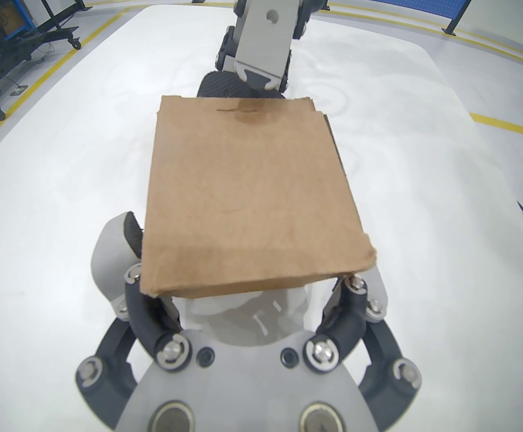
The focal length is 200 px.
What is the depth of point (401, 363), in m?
0.06
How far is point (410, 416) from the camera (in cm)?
10.5
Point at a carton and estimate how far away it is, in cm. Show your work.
Location: (245, 192)
Opposite edges: (148, 196), (353, 199)
Apparent span = √((353 - 148)² + (199 - 196)²) = 205 px
True span ≈ 8.5 cm
Distance = focal length · true span / apparent span = 200 · 8.5 / 205 = 8.3 cm
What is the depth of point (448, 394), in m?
0.11
